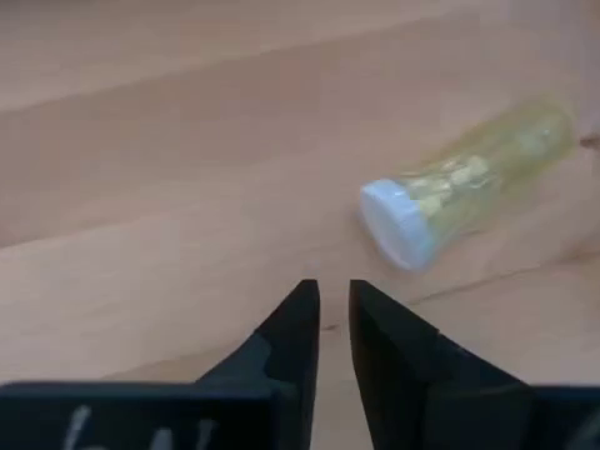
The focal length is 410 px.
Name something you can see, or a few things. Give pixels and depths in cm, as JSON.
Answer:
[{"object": "white cap", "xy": [398, 226], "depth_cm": 12.0}]

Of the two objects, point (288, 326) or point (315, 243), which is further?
point (315, 243)

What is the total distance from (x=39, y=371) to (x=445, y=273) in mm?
129

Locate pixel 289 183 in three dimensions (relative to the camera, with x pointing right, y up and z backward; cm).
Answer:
(-0.3, 1.4, -13.2)

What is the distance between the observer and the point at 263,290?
0.416 feet

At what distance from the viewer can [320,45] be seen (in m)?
0.139

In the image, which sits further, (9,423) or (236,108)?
(236,108)

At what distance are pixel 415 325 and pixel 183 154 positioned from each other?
9.4 cm

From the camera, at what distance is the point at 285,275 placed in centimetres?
12.7

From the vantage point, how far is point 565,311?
124mm

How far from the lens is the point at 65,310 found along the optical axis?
0.417ft

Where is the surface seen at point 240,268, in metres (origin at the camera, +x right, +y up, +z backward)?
(-0.019, -0.013, -0.128)

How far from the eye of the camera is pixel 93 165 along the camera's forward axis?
0.134m

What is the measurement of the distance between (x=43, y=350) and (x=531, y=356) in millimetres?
150

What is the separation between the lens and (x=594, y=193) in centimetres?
12.9

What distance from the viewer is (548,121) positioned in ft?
0.424

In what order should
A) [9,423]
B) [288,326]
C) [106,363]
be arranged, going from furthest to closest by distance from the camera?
[106,363]
[288,326]
[9,423]

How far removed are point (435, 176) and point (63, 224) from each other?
12.0cm
